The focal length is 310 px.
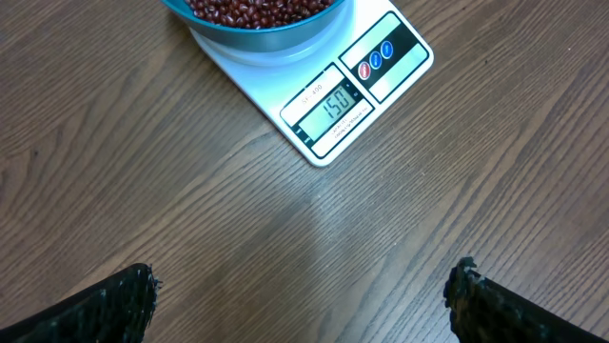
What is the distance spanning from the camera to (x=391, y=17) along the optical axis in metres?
0.276

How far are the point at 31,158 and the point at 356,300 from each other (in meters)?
0.315

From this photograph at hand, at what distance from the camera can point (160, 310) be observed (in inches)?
10.38

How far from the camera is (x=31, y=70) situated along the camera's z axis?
282 millimetres

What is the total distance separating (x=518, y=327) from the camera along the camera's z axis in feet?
0.220

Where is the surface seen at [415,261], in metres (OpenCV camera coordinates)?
(0.095, 0.080, 0.276)

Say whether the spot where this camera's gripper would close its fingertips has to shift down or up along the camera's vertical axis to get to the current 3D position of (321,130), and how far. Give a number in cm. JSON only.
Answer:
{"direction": "up", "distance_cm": 7.0}

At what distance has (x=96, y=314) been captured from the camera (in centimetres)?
7.0

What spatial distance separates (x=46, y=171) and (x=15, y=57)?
11.1 cm

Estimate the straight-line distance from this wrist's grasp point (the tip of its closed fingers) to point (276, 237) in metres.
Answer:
0.182

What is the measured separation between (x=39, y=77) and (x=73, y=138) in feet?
0.219

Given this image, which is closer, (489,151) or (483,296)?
(483,296)

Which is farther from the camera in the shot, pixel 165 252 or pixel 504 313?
pixel 165 252

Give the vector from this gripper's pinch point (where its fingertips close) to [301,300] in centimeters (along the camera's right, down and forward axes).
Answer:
(-0.6, 7.8, 17.4)

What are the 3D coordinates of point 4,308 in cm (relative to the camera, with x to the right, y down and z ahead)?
(-25.7, 11.5, 25.9)

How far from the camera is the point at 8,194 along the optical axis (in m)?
0.269

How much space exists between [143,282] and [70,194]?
244 millimetres

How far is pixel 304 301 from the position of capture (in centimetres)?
26.9

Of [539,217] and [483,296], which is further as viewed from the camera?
[539,217]

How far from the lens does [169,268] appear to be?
26.7 centimetres

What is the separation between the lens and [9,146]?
0.897 ft

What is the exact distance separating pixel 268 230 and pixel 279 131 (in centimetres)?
9.0

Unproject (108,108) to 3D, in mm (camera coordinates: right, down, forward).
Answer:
(-183, -58, 280)

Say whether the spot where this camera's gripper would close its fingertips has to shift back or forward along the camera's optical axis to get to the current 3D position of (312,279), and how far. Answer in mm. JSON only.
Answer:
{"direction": "forward", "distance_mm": 176}

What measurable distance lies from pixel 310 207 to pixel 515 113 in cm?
21.5
